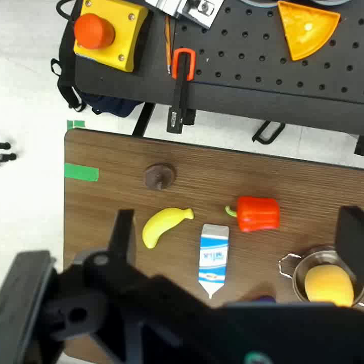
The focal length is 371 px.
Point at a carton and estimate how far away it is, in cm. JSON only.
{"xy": [212, 258], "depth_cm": 54.5}
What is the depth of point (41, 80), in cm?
134.9
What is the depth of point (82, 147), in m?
0.591
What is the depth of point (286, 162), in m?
0.525
